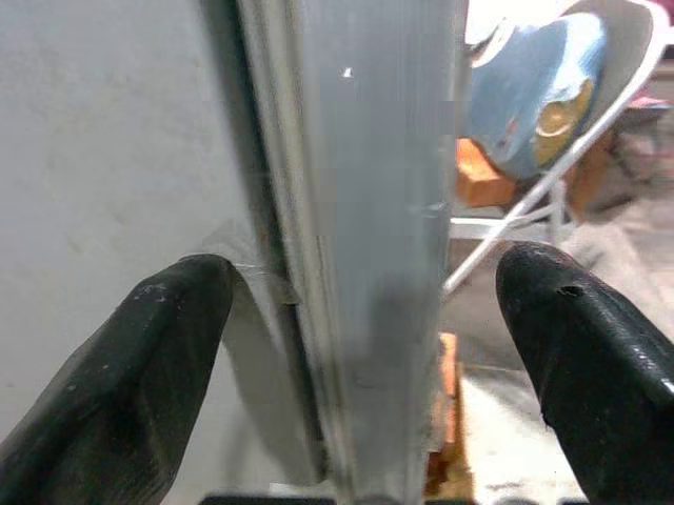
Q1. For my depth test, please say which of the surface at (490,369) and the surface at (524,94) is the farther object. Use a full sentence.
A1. Comparing the surface at (490,369) with the surface at (524,94), the object at greater depth is the surface at (490,369).

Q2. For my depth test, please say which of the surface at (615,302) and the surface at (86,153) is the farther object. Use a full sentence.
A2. Comparing the surface at (615,302) with the surface at (86,153), the object at greater depth is the surface at (86,153).

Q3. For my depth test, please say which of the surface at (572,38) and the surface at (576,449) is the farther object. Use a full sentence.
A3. Comparing the surface at (572,38) with the surface at (576,449), the object at greater depth is the surface at (572,38).

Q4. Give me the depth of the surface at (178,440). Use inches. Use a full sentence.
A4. From the look of it, the surface at (178,440) is 2.8 inches from the camera.

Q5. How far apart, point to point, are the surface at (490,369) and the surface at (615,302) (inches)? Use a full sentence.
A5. The direct distance between the surface at (490,369) and the surface at (615,302) works out to 37.2 inches.

